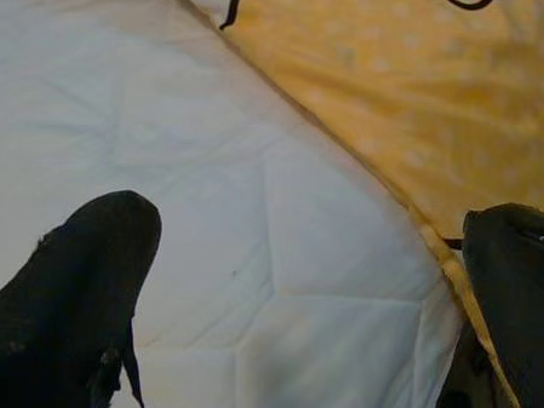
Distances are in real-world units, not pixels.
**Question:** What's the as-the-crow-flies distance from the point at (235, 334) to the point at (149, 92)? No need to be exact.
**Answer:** approximately 16 centimeters

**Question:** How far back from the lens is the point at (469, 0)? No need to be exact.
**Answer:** approximately 31 centimeters

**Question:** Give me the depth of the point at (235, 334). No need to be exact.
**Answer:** approximately 23 centimeters

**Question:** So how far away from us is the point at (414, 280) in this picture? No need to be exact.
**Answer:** approximately 25 centimeters

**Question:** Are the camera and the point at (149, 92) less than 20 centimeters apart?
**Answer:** no

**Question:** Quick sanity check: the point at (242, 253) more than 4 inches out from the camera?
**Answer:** yes

